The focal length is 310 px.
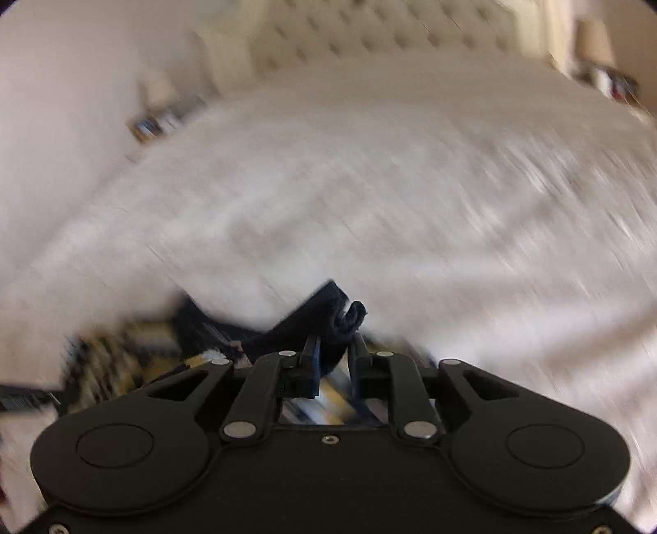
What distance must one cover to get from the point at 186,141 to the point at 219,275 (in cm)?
74.1

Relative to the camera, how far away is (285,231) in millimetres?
393

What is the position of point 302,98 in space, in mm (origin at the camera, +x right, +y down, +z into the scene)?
(-99, -559, 884)

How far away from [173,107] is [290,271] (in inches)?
67.40

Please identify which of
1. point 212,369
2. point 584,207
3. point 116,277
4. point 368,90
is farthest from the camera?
point 368,90

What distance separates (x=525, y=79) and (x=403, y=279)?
0.910 metres

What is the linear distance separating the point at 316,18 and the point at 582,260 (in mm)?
1421

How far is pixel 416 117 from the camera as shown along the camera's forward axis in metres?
0.600

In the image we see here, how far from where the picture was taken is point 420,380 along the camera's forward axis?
0.078 m

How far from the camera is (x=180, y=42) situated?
3.956ft

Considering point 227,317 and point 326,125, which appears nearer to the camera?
point 227,317

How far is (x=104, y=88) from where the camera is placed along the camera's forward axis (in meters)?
1.128

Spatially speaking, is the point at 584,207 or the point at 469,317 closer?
the point at 469,317

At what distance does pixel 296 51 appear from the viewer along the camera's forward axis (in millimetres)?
1174

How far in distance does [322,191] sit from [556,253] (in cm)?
33.0

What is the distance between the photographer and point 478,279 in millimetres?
270

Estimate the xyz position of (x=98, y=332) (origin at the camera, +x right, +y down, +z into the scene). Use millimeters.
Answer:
(-322, 88, 323)

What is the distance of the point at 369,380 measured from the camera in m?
0.092

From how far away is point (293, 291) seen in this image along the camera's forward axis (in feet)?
1.035

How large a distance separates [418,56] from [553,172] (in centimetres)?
87.0

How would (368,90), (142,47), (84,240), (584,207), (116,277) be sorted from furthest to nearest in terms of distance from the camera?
(142,47) > (368,90) > (84,240) > (116,277) > (584,207)

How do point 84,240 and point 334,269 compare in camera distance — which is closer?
point 334,269

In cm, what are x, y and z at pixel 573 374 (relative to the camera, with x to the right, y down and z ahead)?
(19.4, 8.4, 17.6)
